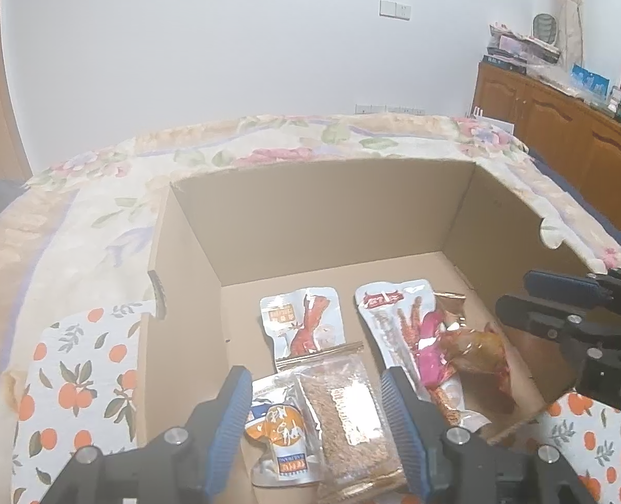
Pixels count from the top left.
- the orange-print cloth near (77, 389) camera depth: 218 millimetres
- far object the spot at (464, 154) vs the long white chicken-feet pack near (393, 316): The spot at (464, 154)
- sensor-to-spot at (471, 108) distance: 1691 millimetres
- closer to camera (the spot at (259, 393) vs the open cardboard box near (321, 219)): The spot at (259, 393)
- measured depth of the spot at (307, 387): 195 millimetres
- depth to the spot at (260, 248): 305 millimetres
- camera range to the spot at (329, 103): 1551 millimetres
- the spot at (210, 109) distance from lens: 1413 millimetres
